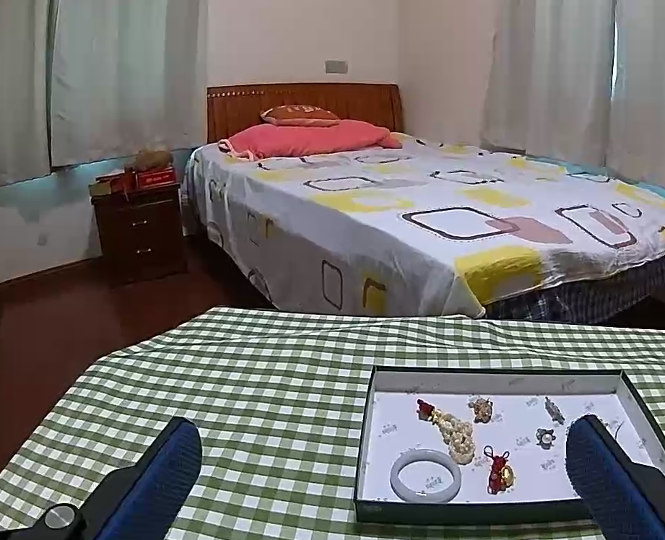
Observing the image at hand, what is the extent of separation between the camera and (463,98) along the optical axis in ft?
8.060

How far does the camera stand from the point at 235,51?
236.7 centimetres

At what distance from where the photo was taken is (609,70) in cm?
155.6

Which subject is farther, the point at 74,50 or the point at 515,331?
the point at 74,50

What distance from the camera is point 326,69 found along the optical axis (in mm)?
2699

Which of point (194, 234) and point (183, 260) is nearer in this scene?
point (183, 260)

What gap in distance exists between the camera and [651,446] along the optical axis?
1.199 feet

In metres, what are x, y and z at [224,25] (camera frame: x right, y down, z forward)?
(-0.666, -1.425, 2.274)

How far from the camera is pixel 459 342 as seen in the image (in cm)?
64.2

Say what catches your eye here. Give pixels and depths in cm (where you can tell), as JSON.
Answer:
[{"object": "dark nightstand", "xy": [139, 236], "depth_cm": 208.3}, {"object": "bed", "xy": [427, 221], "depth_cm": 96.0}, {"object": "pale jade bangle", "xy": [425, 476]}, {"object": "pearl strand", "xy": [456, 437]}, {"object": "shallow dark box tray", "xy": [377, 514], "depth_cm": 33.6}]

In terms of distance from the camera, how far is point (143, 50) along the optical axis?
6.646ft

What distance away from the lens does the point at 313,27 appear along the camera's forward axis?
2.551 meters

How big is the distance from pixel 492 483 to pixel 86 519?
388 mm

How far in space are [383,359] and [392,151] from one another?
1.845m

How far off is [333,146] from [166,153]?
34.04 inches

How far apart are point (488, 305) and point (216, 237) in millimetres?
1480

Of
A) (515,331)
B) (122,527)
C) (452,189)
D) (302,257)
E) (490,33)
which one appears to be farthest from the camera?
(490,33)

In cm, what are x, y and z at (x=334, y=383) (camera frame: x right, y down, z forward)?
(0.1, 14.2, 54.7)
